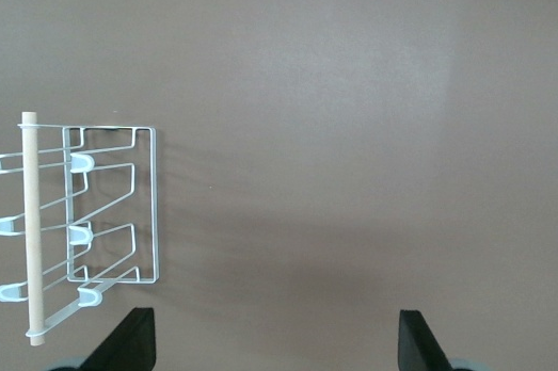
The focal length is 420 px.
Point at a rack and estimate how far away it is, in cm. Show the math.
Location: (94, 264)
Edge pixels: (66, 125), (69, 316)
Span in pixels = sqrt((69 - 66)^2 + (316 - 125)^2) = 191 px
Physical span ≈ 26.4 cm
Distance = focal length * physical span / span in pixels = 420 * 26.4 / 191 = 58.1 cm
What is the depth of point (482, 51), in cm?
56.0
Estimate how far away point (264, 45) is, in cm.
57.2
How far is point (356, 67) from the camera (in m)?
0.570
